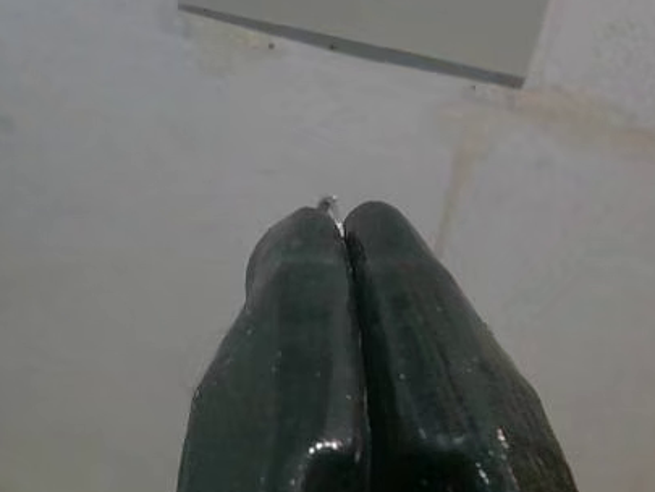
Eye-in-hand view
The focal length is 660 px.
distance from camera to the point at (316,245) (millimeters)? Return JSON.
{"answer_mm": 79}

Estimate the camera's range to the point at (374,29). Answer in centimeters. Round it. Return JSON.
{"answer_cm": 50}

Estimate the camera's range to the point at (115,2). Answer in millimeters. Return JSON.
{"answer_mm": 566}

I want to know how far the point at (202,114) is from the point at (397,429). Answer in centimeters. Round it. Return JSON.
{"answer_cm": 55}

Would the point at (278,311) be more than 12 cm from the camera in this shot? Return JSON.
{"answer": false}

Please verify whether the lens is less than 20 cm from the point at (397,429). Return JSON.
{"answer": true}

